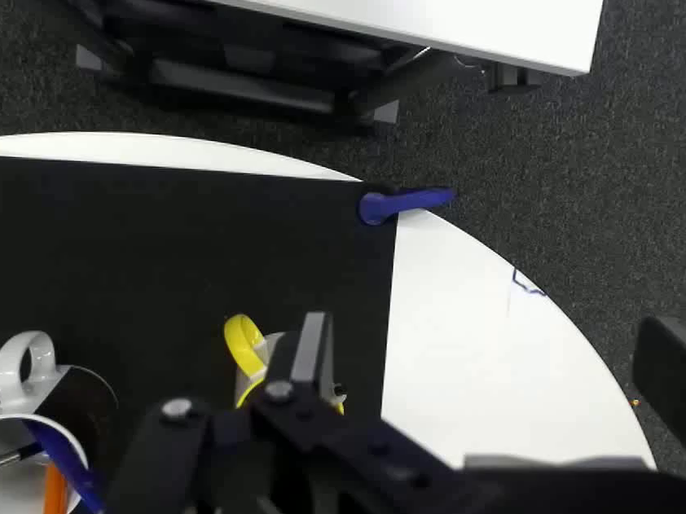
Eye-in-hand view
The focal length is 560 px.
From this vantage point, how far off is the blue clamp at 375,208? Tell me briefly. Estimated at 19.4 inches.
